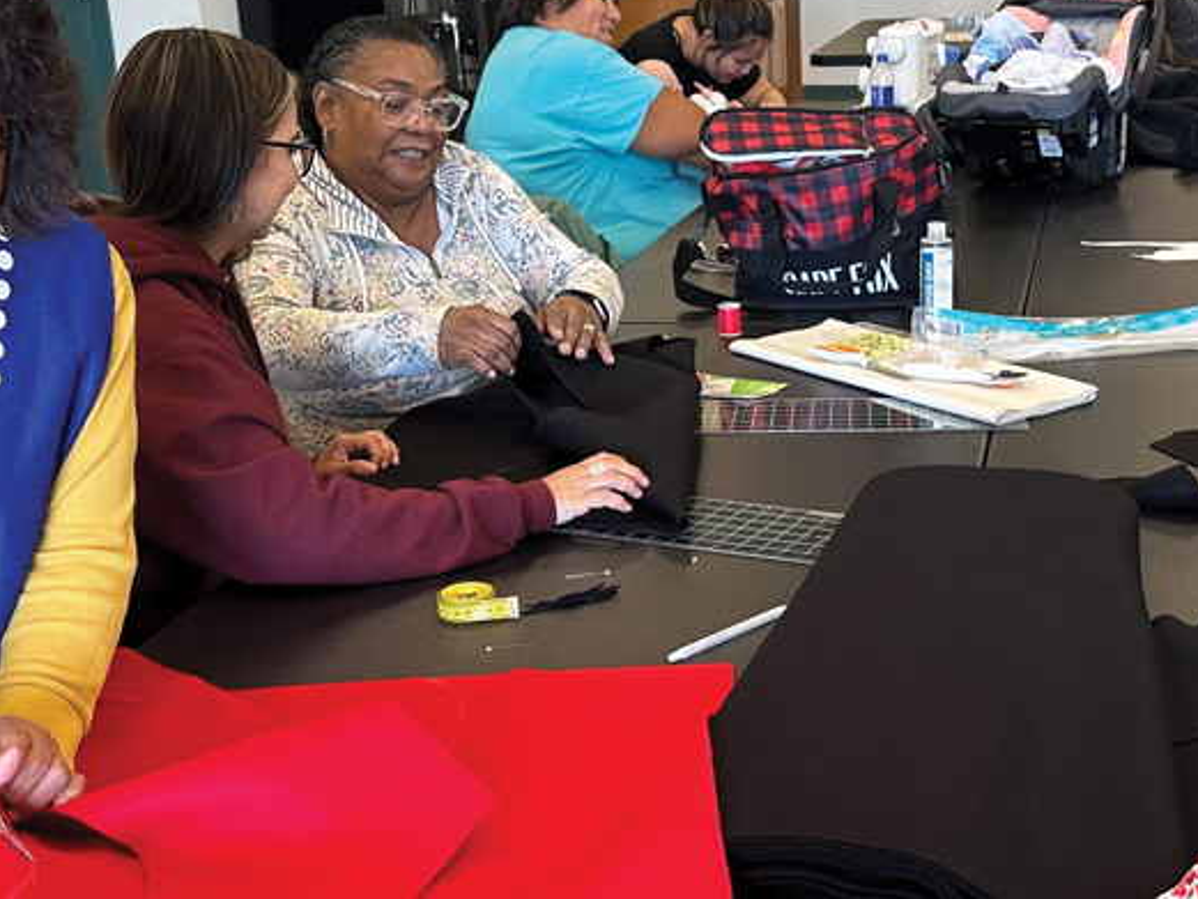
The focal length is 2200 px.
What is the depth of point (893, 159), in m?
2.936
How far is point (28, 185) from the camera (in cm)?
170.2
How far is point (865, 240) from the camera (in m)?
2.913
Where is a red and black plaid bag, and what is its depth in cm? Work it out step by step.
Position in the image: (817, 205)
Endpoints: (679, 244), (943, 191)
Size in the image = √((943 − 679)² + (244 − 191)²) = 269 px
Physical size ≈ 35.9 cm
Distance from the camera = focal length × physical size ÷ size in the image = 2200 × 35.9 ÷ 269 = 293.6 cm
